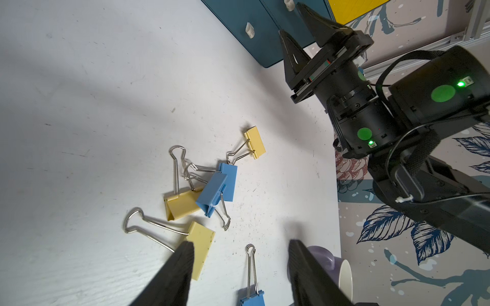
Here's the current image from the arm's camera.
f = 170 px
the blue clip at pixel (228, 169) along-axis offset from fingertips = 158 mm.
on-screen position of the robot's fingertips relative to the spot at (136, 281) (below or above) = Above.
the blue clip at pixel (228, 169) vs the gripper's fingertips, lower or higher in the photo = Higher.
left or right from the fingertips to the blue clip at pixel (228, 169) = Left.
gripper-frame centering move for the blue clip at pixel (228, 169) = Left: 20 mm and down: 55 mm.
